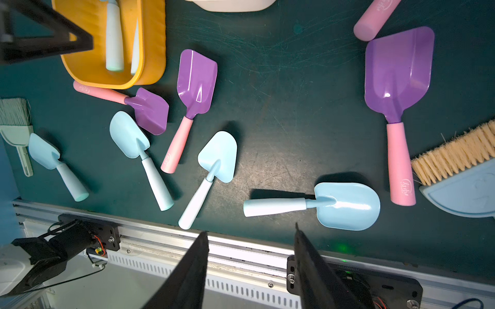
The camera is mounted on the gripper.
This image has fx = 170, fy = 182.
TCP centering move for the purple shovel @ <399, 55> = Right 182 mm and up 86 mm.
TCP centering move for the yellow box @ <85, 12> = Left 280 mm and up 147 mm.
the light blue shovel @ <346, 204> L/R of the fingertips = Right.
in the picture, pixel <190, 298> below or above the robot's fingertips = Below.
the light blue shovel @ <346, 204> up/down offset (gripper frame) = Down 103 mm.
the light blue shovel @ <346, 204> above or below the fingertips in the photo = Above.
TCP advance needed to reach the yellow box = 294 mm.
